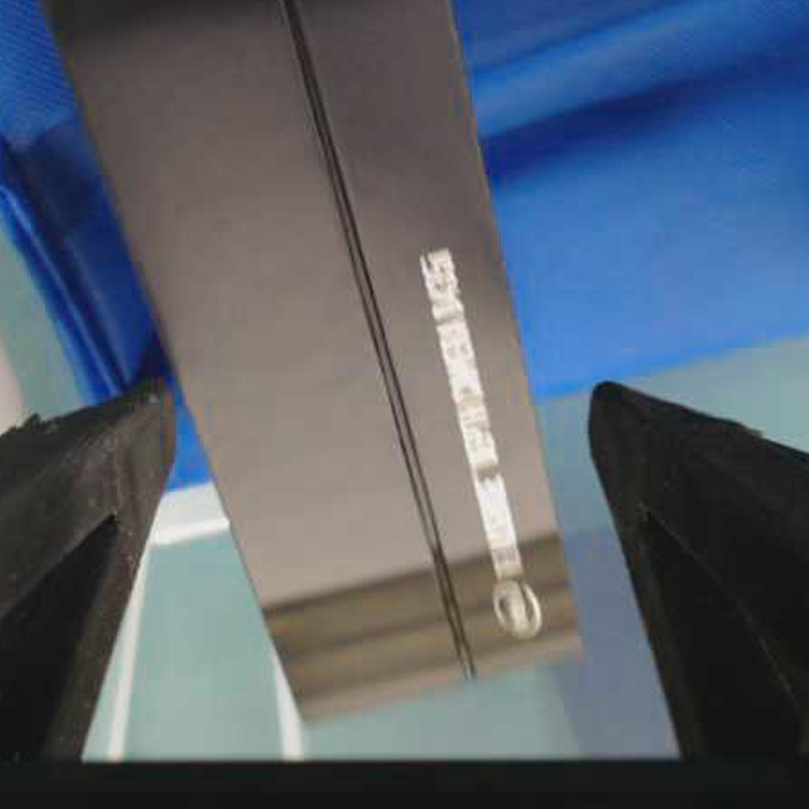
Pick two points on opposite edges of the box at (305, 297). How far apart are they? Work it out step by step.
Physical size ≈ 5.1 cm
Opposite edges: (166, 333), (499, 247)
Size in pixels = sqrt((499 - 166)^2 + (333 - 247)^2) = 344 px
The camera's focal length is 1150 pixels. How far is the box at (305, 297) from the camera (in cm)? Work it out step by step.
Distance from the camera = focal length * physical size / size in pixels = 1150 * 5.1 / 344 = 17.0 cm
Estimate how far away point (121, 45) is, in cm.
15.1
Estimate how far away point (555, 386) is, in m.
0.288
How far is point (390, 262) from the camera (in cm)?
16.7
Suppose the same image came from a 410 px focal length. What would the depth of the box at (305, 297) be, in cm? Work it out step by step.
Distance from the camera = focal length * physical size / size in pixels = 410 * 5.1 / 344 = 6.1 cm
